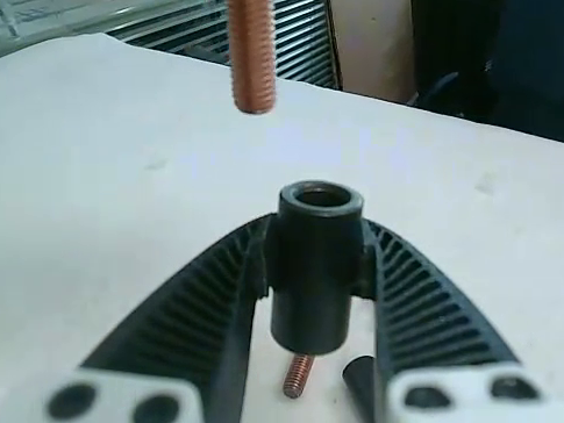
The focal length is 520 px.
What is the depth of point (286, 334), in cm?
12.7
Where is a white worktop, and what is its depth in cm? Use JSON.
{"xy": [91, 135], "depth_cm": 46.5}
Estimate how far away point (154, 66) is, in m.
0.620
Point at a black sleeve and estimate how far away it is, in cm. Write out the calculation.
Location: (319, 264)
Edges: (304, 356), (320, 180)
Size in the image = √((320 - 304)² + (356 - 180)²) = 177 px
Actual size ≈ 4.3 cm
Depth = focal length · actual size / size in the image = 520 · 4.3 / 177 = 12.6 cm
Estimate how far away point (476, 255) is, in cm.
32.8
